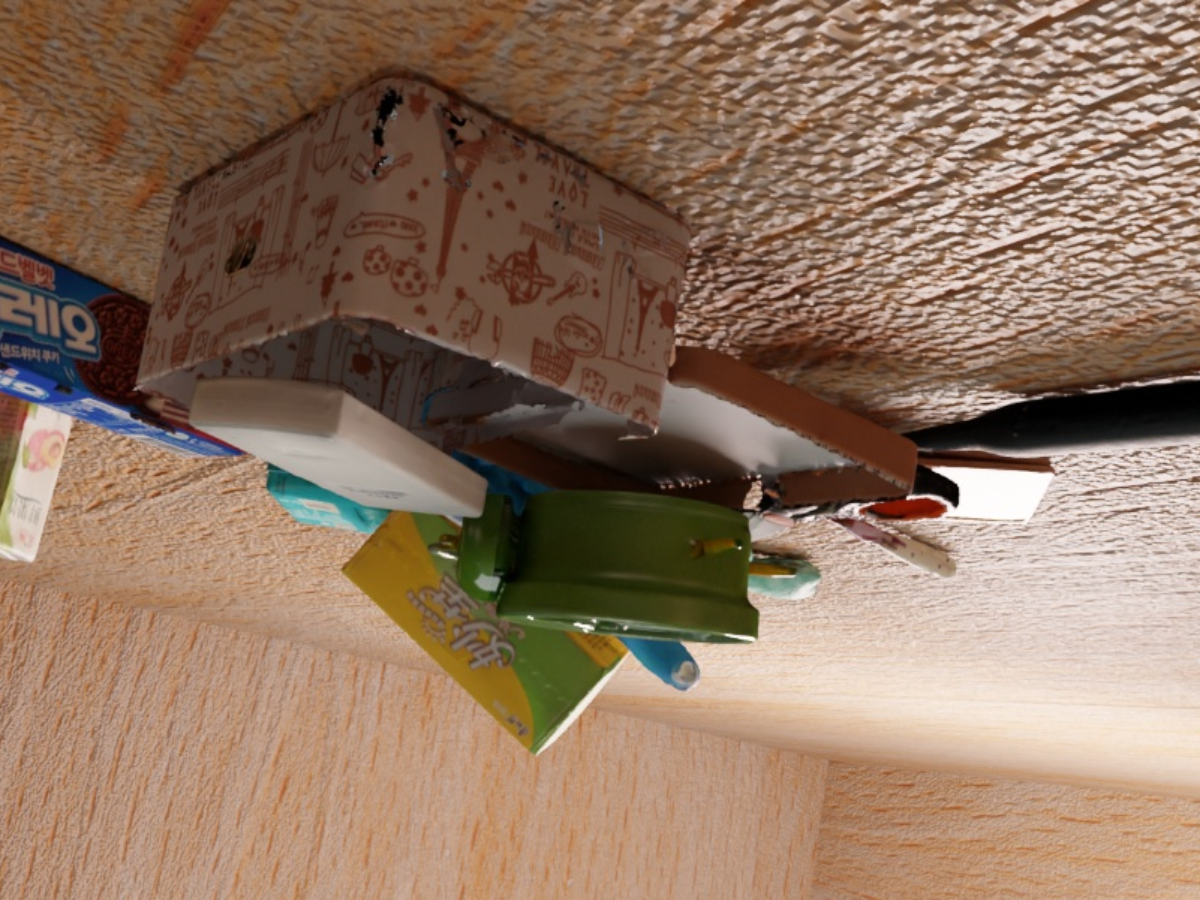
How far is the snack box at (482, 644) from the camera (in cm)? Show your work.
Edges: (382, 525), (586, 708)
Actual size ≈ 17.4 cm
Size in pixels = √((586 − 382)² + (708 − 525)²) = 274 px
Focal length ≈ 1370 px
Depth = focal length × actual size / size in pixels = 1370 × 17.4 / 274 = 87.0 cm
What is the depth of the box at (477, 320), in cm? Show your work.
Edges: (181, 192), (900, 497)
Actual size ≈ 30.0 cm
Size in pixels = √((900 − 181)² + (497 − 192)²) = 781 px
Depth = focal length × actual size / size in pixels = 1370 × 30.0 / 781 = 52.6 cm
